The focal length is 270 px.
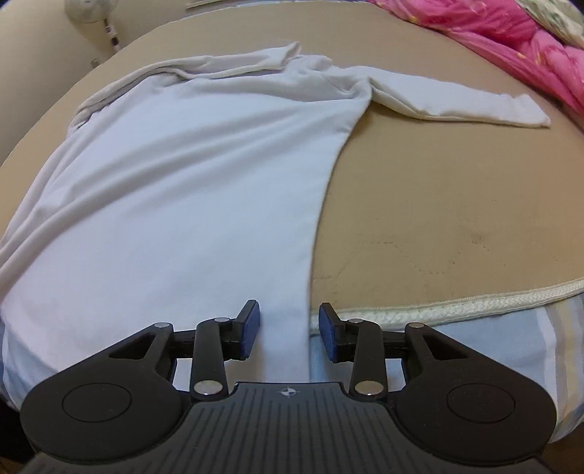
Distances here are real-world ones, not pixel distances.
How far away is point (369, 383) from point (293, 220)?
0.507 ft

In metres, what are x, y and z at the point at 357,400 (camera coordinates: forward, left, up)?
(0.056, -0.016, -0.036)

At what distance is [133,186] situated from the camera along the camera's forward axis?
24.0 cm

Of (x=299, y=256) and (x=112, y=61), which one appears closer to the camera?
(x=299, y=256)

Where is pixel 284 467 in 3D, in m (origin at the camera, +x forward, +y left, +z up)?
(0.036, 0.001, -0.038)

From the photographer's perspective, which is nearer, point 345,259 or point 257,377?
point 257,377

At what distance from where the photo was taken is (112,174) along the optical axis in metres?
0.25

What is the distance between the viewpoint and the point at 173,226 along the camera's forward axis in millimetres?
214

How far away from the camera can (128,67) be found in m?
0.54

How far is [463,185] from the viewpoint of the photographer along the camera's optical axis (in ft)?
0.74

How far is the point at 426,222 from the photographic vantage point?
20.3 centimetres

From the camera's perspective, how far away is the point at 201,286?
18.0 centimetres

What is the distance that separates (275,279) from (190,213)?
0.319 feet

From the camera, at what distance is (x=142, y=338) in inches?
3.25

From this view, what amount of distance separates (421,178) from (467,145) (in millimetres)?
108

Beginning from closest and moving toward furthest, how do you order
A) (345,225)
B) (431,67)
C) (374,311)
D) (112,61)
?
(374,311)
(345,225)
(431,67)
(112,61)

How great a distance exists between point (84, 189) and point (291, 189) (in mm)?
241

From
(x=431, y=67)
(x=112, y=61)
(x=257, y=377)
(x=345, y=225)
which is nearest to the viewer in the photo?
(x=257, y=377)

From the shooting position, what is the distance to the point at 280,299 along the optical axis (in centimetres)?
16.4

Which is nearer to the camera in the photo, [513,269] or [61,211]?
[513,269]

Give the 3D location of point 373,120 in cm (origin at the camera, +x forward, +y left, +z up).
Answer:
(27.6, -9.3, 14.3)

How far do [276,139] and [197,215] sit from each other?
0.11m

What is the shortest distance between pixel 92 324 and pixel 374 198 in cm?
24.0
